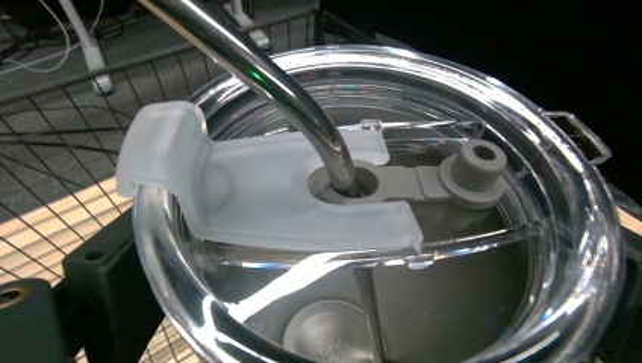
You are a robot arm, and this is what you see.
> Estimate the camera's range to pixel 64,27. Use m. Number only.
1.53
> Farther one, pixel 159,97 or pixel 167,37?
pixel 167,37
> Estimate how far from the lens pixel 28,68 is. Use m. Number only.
1.40
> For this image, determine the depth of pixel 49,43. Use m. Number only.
1.51
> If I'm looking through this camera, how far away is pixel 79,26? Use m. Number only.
1.38
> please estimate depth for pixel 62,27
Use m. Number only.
1.42
